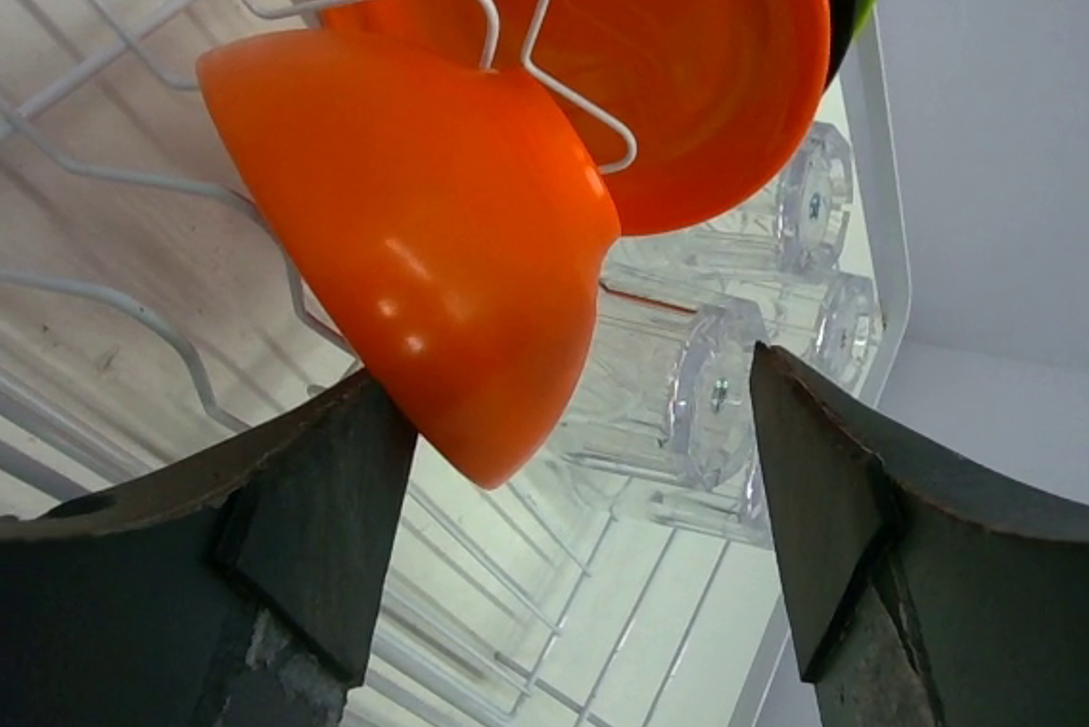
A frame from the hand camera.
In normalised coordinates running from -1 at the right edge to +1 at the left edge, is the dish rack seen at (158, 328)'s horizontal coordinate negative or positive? Positive.
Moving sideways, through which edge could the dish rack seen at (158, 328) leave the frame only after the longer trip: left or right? Right.
